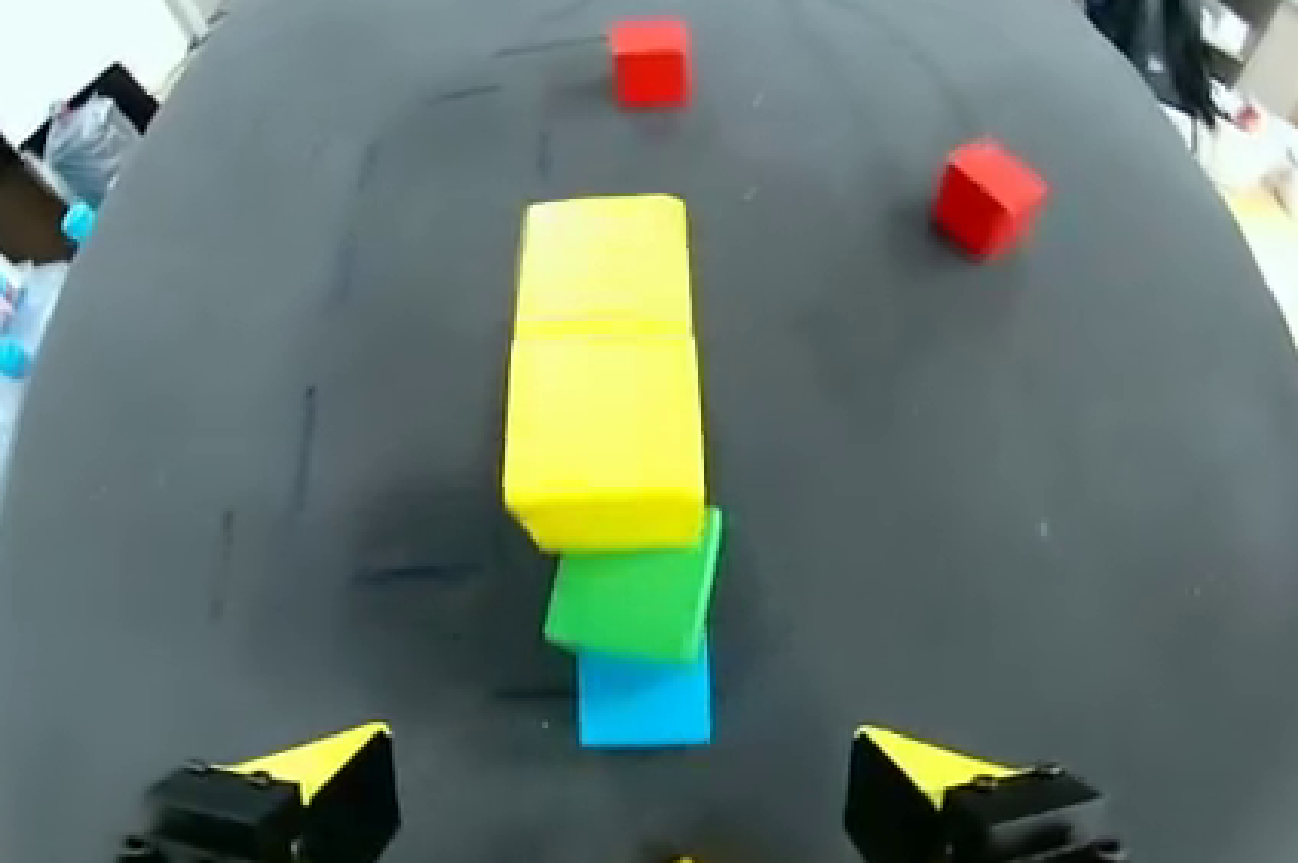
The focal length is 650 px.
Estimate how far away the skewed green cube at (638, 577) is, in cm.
12.3
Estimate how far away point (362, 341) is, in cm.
21.8
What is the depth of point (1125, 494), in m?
0.175
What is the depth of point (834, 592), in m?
0.176
